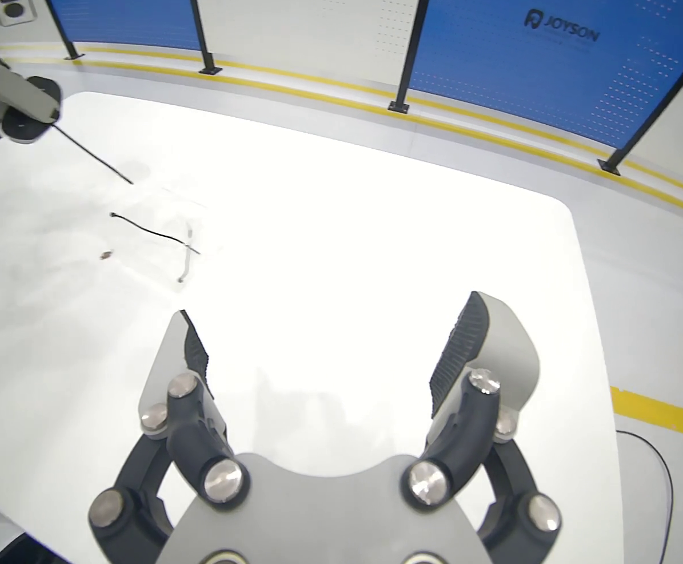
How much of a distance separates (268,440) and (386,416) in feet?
0.329

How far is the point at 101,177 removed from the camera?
1.235 feet

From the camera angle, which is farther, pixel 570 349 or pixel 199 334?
pixel 570 349

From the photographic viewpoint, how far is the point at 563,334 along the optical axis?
0.302m

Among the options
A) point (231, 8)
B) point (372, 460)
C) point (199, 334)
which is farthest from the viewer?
point (231, 8)

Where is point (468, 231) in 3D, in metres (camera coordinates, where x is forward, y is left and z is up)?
(0.381, -0.173, 0.068)

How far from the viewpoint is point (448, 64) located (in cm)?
150.7

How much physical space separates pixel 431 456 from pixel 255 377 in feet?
0.706

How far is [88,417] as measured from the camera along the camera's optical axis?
0.711 ft

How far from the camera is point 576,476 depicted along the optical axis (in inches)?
8.89

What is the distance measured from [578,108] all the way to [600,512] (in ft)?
7.089

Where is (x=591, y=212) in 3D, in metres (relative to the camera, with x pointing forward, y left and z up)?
(1.548, -1.453, 0.399)

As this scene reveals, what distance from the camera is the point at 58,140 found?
41.5 centimetres

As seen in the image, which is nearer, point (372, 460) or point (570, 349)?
point (372, 460)

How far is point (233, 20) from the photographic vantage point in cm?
161.3

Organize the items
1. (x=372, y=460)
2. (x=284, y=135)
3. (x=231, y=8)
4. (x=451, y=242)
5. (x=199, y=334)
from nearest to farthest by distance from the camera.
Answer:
(x=372, y=460) → (x=199, y=334) → (x=451, y=242) → (x=284, y=135) → (x=231, y=8)

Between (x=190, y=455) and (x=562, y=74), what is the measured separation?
2202mm

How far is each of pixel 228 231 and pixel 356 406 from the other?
0.251 m

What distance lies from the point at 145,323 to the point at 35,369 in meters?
0.100

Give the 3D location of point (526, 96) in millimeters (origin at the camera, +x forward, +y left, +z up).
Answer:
(1556, -1092, 1090)

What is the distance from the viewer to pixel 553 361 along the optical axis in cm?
28.4

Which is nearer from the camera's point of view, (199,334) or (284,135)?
(199,334)

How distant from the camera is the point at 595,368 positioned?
0.283 m
